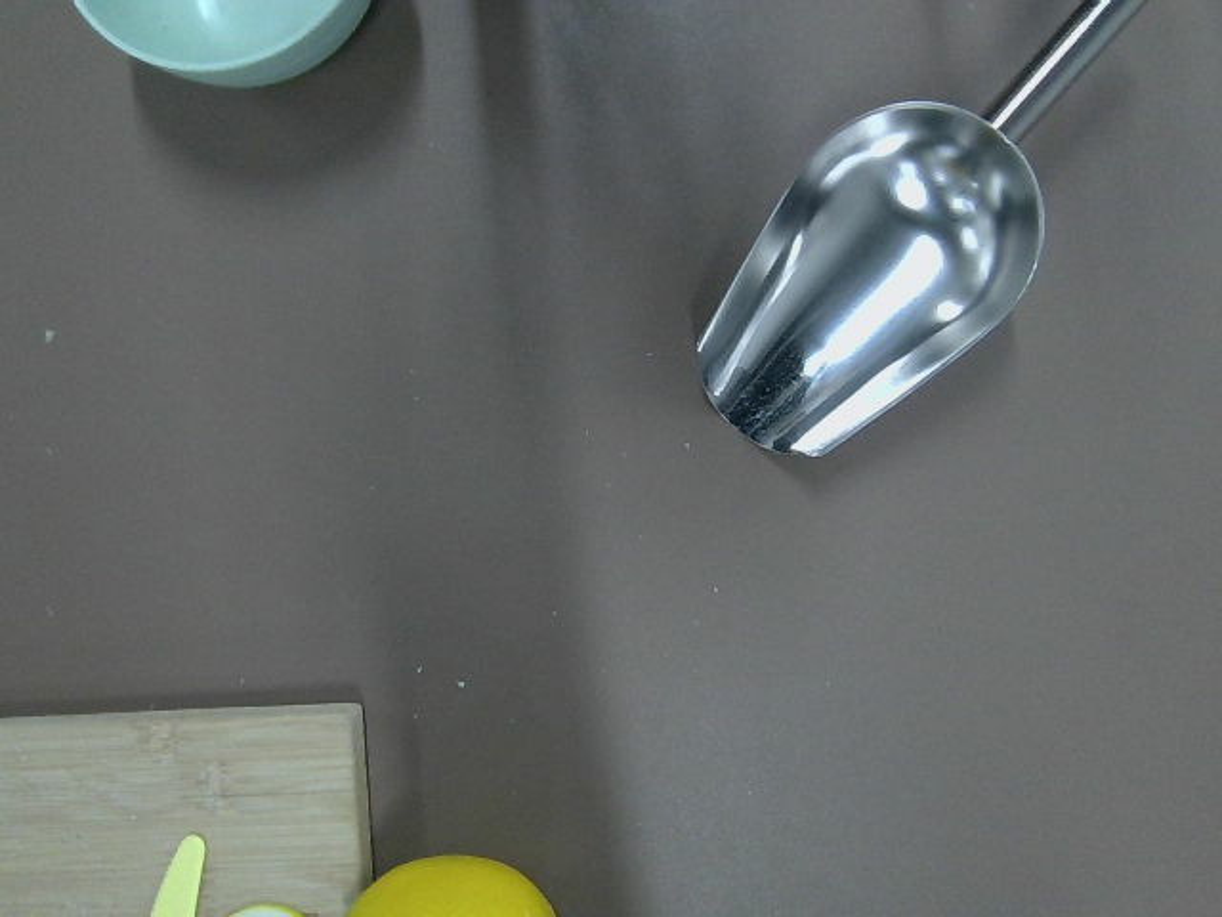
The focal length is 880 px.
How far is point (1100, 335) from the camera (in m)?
0.373
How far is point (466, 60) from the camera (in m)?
0.396
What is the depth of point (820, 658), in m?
0.377
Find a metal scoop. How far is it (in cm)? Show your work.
Pixel: (898, 253)
Opposite edges: (849, 125), (1020, 295)
Apparent size = √((1020 - 849)² + (295 - 125)²) = 241 px
True size ≈ 9.4 cm
Distance = focal length × true size / apparent size = 880 × 9.4 / 241 = 34.3 cm
